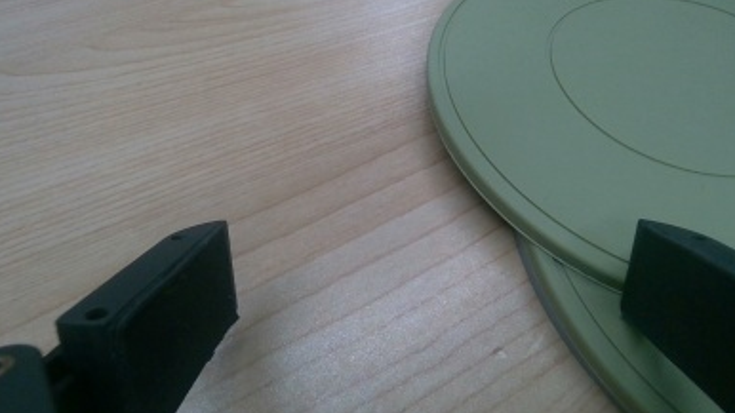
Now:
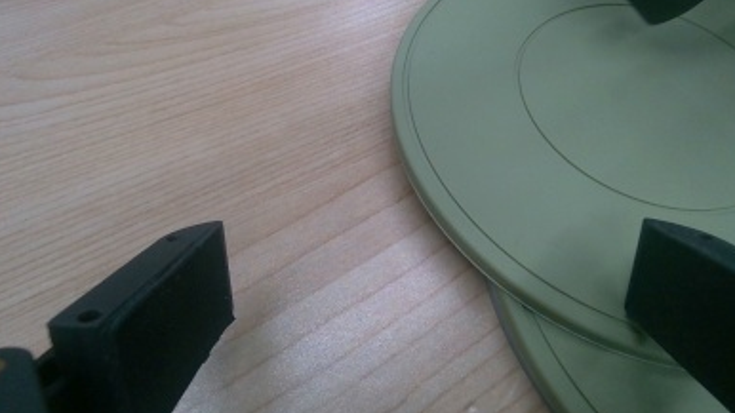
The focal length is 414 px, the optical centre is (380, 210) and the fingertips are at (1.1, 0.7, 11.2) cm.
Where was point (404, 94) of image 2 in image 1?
[441, 71]
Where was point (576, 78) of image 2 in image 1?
[610, 55]
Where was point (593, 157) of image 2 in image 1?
[626, 125]
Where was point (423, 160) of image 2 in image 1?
[460, 129]
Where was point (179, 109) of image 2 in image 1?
[232, 78]
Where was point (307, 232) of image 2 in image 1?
[345, 188]
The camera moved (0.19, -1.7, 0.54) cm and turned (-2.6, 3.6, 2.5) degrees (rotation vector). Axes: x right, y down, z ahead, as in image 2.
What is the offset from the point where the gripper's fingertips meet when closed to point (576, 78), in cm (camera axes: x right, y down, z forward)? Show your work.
Same point in image 1: (610, 55)
Lens distortion: small
With the camera's turn undone = (610, 55) rotated by (2.6, -3.6, -2.5) degrees = (574, 29)
Disparity in y = 29 - 78 = -49 px
Pixels from centre = 29 - 210 = -181 px
Depth = (focal length * move down - pixels from centre * move ahead) / disparity = (414 * (-1.7) - (-181) * 0.54) / (-49) = (-703.8 - (-97.74)) / (-49) = -606.06 / (-49) = 12.4 cm
Right of the camera = (x - centre x) * depth / focal length = (576 - 380) * 12.4 / 414 = 5.9 cm
Down from the camera = (y - centre y) * depth / focal length = (78 - 210) * 12.4 / 414 = -4.0 cm
Offset = (right, down, depth) - fingertips = (5.9, -4.0, 12.4) - (1.1, 0.7, 11.2) = (4.8, -4.7, 1.2) cm
Between the fingers? no
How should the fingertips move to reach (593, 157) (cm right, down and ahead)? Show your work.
Same point in image 1: (626, 125)
Lens distortion: small
With the camera's turn undone = (626, 125) rotated by (2.6, -3.6, -2.5) degrees = (590, 99)
Disparity in y = 99 - 157 = -58 px
Pixels from centre = 99 - 210 = -111 px
Depth = (focal length * move down - pixels from centre * move ahead) / disparity = (414 * (-1.7) - (-111) * 0.54) / (-58) = (-703.8 - (-59.94)) / (-58) = -643.86 / (-58) = 11.1 cm
Right of the camera = (x - centre x) * depth / focal length = (593 - 380) * 11.1 / 414 = 5.7 cm
Down from the camera = (y - centre y) * depth / focal length = (157 - 210) * 11.1 / 414 = -1.4 cm
Offset = (right, down, depth) - fingertips = (5.7, -1.4, 11.1) - (1.1, 0.7, 11.2) = (4.6, -2.1, -0.1) cm
Between the fingers? no
